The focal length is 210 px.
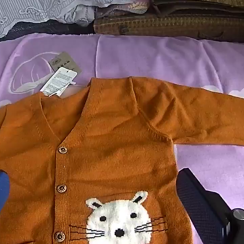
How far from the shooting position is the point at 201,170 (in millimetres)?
258

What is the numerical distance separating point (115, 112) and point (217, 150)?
0.168m

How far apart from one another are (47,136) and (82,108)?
7.6cm

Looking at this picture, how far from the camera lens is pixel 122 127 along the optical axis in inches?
12.23

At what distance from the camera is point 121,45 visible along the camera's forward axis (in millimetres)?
430

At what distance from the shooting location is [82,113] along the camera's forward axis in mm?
328

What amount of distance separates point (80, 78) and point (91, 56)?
0.207 ft

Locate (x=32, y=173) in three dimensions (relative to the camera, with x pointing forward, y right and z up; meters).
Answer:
(0.268, -0.125, -0.075)

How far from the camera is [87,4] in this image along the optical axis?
0.523 m

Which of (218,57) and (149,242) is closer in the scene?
(149,242)

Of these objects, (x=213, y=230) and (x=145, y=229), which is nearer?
(x=213, y=230)

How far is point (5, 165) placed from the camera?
273mm

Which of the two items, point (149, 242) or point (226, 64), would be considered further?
point (226, 64)

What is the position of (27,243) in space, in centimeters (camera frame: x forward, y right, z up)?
(19.8, -10.7, -14.8)

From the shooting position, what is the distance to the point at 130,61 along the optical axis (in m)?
0.395

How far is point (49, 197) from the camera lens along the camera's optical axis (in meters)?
0.241

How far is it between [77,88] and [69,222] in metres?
0.248
